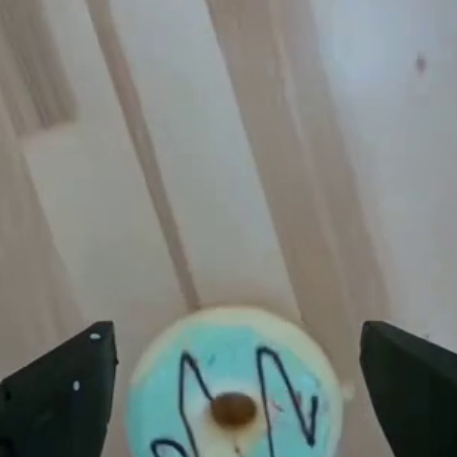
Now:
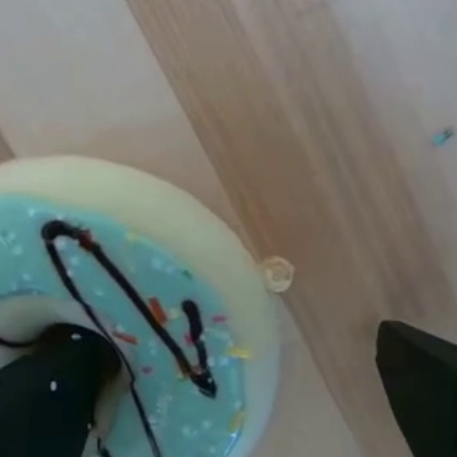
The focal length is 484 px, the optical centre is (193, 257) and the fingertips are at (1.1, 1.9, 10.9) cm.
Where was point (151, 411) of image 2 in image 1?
[277, 449]
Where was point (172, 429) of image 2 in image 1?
out of view
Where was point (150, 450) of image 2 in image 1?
out of view
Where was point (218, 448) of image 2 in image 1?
out of view
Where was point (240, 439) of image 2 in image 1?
out of view
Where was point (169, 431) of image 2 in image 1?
out of view
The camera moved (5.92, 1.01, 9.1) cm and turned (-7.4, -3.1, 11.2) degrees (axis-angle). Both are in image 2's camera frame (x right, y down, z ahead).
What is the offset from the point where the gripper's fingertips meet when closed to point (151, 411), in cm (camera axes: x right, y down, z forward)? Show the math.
Same point in image 1: (277, 449)
Lens distortion: small
With the camera's turn undone = (277, 449) rotated by (7.4, 3.1, -11.2) degrees = (329, 360)
Shift in x = 329 - 151 = 178 px
Pixels from centre = 329 - 193 = 136 px
Depth = (focal length · move right - pixels from centre · move ahead) / shift = (484 · 5.92 - 136 · 9.1) / 178 = (2865.28 - 1237.6) / 178 = 1627.68 / 178 = 9.1 cm
Right of the camera = (x - centre x) · depth / focal length = (151 - 193) · 9.1 / 484 = -0.8 cm
Down from the camera = (y - centre y) · depth / focal length = (411 - 257) · 9.1 / 484 = 2.9 cm
Offset = (right, down, depth) - fingertips = (-0.8, 2.9, 9.1) - (1.1, 1.9, 10.9) = (-1.9, 1.0, -1.8) cm
If I closed now, would that point be between the fingertips? yes
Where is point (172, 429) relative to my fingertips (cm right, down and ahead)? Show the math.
Same point in image 1: out of view, so can't triangulate
Estimated depth ≈ 9.0 cm
Right of the camera = (x - centre x) · depth / focal length = (172 - 193) · 9.0 / 484 = -0.4 cm
Down from the camera = (y - centre y) · depth / focal length = (429 - 257) · 9.0 / 484 = 3.2 cm
Offset = (right, down, depth) - fingertips = (-0.4, 3.2, 9.0) - (1.1, 1.9, 10.9) = (-1.5, 1.3, -1.9) cm
If I closed now, would that point be between the fingertips? yes
